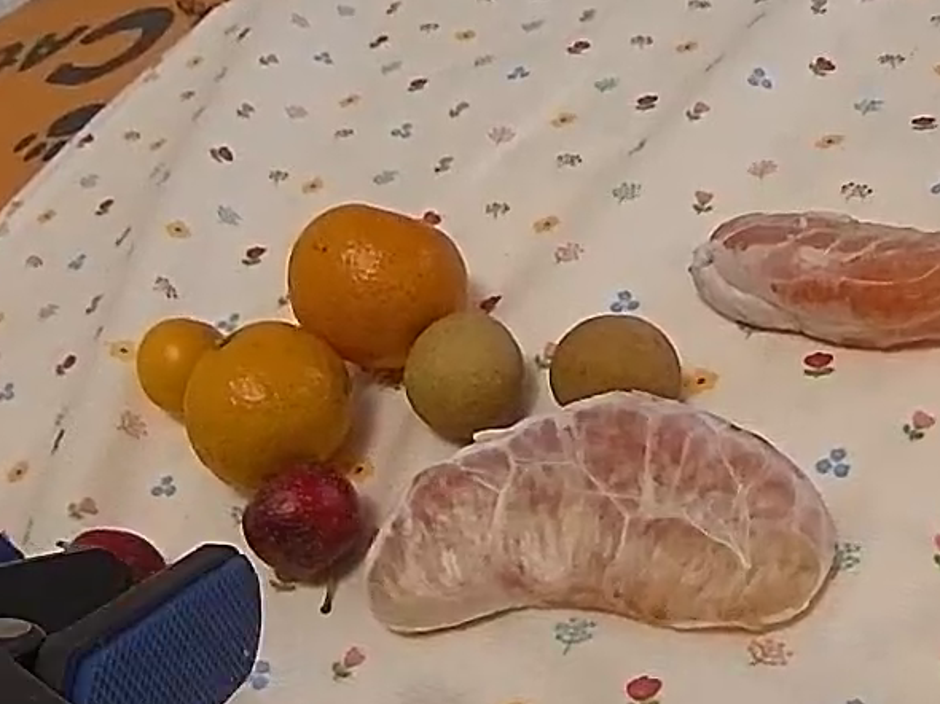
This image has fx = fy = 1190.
Q: Check whether the width of the peeled pomelo segment located at column 631, row 505 is under 0.017 metres.
Options: Yes | No
A: No
Q: What's your best estimate of how long the peeled pomelo segment located at column 631, row 505 is?
Options: 0.08 metres | 0.05 metres
A: 0.08 metres
